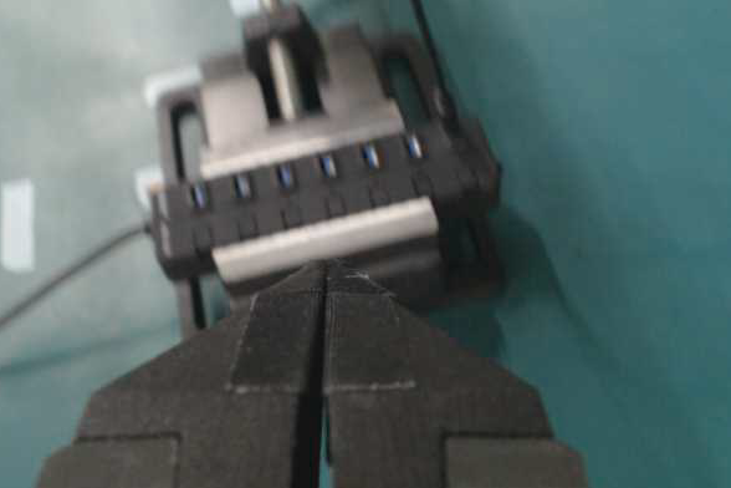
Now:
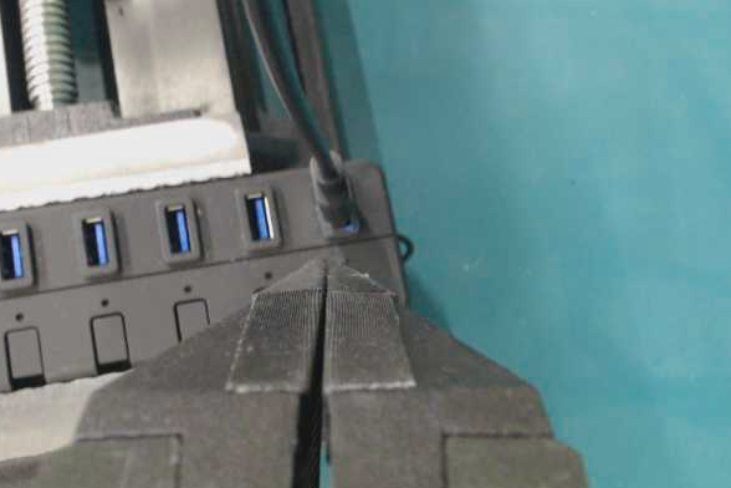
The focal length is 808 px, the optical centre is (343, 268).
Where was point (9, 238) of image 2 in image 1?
[279, 168]
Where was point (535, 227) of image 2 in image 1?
[584, 179]
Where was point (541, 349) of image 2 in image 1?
[599, 245]
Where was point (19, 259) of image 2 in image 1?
[284, 177]
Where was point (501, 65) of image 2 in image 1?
[550, 98]
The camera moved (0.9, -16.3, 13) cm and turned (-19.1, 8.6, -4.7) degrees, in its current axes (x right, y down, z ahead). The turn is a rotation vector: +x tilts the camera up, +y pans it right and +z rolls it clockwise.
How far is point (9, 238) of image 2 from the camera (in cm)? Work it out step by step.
Match in image 1: (279, 168)
Lens distortion: small
With the camera's turn undone = (279, 168) rotated by (19.1, -8.6, 4.7) degrees = (161, -147)
Disparity in y = -147 - 238 = -385 px
Pixels from centre = -147 - 268 = -415 px
Depth = (focal length * move down - pixels from centre * move ahead) / disparity = (808 * (-16.3) - (-415) * 13) / (-385) = (-13170.4 - (-5395)) / (-385) = -7775.4 / (-385) = 20.2 cm
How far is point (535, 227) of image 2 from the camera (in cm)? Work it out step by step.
Match in image 1: (584, 179)
Lens distortion: small
With the camera's turn undone = (584, 179) rotated by (19.1, -8.6, 4.7) degrees = (490, -90)
Disparity in y = -90 - 227 = -317 px
Pixels from centre = -90 - 268 = -358 px
Depth = (focal length * move down - pixels from centre * move ahead) / disparity = (808 * (-16.3) - (-358) * 13) / (-317) = (-13170.4 - (-4654)) / (-317) = -8516.4 / (-317) = 26.9 cm
